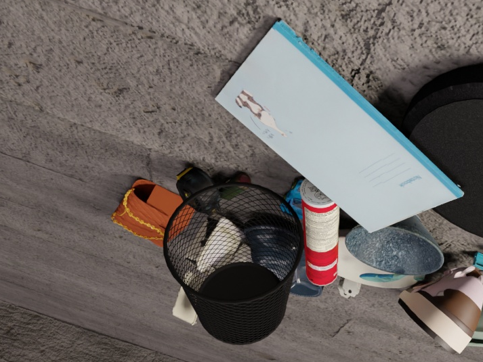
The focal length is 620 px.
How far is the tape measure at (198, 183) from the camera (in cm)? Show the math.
Edge pixels: (179, 172), (218, 207)
Real size across the view ≈ 7.7 cm
Apparent size = √((218 - 179)² + (207 - 172)²) = 52 px
Depth = focal length × real size / apparent size = 620 × 7.7 / 52 = 91.8 cm
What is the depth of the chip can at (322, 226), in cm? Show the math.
Edge pixels: (312, 183), (319, 286)
Real size across the view ≈ 14.6 cm
Apparent size = √((319 - 312)² + (286 - 183)²) = 103 px
Depth = focal length × real size / apparent size = 620 × 14.6 / 103 = 87.9 cm
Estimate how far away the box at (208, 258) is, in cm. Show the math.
Edge pixels: (234, 223), (180, 318)
Real size across the view ≈ 18.7 cm
Apparent size = √((234 - 180)² + (318 - 223)²) = 109 px
Depth = focal length × real size / apparent size = 620 × 18.7 / 109 = 106.4 cm
